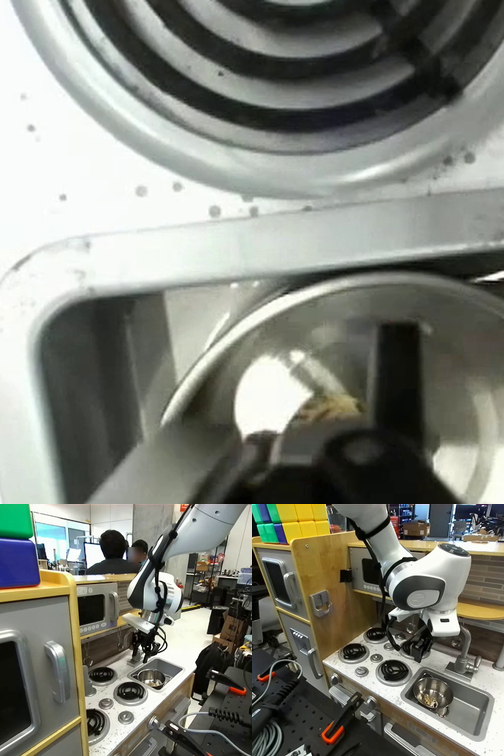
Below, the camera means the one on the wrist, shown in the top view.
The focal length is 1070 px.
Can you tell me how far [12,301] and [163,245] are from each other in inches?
1.47

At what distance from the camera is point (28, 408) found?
0.27 meters

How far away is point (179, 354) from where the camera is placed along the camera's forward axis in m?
0.28

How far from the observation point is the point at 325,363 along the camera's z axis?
265 millimetres

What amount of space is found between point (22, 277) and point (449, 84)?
108 mm

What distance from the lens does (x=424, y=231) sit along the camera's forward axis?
0.25 m

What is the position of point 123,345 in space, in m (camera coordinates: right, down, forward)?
(-0.031, 0.023, 0.274)

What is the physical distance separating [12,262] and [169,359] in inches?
1.74

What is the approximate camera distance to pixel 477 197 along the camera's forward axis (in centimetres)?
24.6

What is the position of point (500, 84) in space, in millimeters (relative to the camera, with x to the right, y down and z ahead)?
(57, -39, 239)

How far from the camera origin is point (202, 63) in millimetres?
247

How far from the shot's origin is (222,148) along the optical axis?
24.5 cm

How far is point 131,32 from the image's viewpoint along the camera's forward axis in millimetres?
243

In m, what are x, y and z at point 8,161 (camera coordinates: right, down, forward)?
(-0.055, -0.021, 0.259)

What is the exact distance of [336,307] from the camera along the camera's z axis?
25.9 cm

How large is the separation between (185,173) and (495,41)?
7.7 cm
